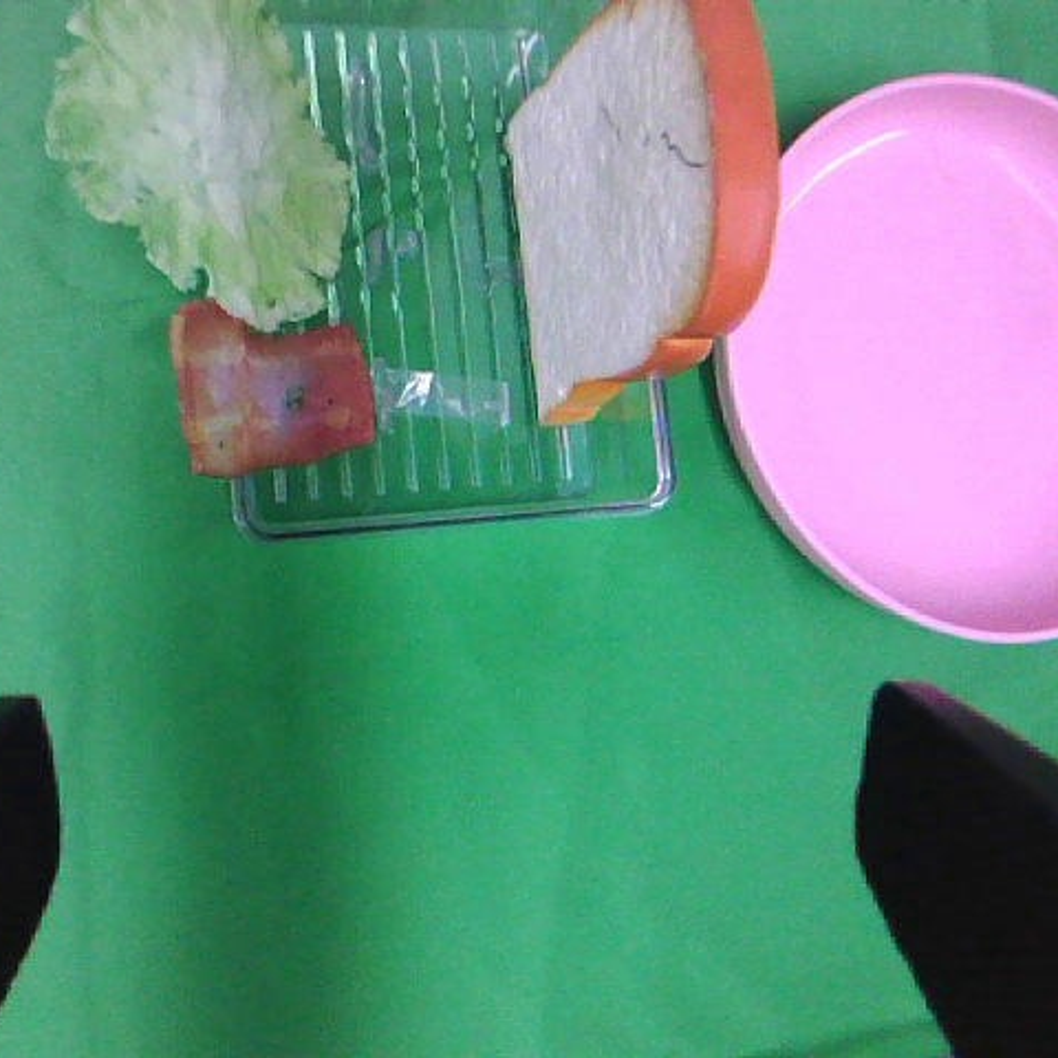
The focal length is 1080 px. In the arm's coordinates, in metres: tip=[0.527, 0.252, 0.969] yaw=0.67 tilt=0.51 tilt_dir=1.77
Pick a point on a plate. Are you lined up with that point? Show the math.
Plate: at (942, 373)
Going straight down, the gripper lands at: (258, 637)
Gap right in the picture ≈ 0.256 m
Gap up in the picture ≈ 0.101 m
Picture right, in the arm's axes = (cos(yaw), sin(yaw)) = (cos(0.67), sin(0.67)) = (0.784, 0.621)
Picture up, in the arm's axes = (-sin(yaw), cos(yaw)) = (-0.621, 0.784)
Move = gap right × picture right + gap up × picture up = 0.256 × (0.784, 0.621) + 0.101 × (-0.621, 0.784) = (0.138, 0.238) m
Target = tip + move = (0.527, 0.252) + (0.138, 0.238) = (0.665, 0.490) m
Distance to move = √(0.138² + 0.238²) = 0.275 m
Lined up (within 0.02 m)? 0.275 ≥ 0.02, so no
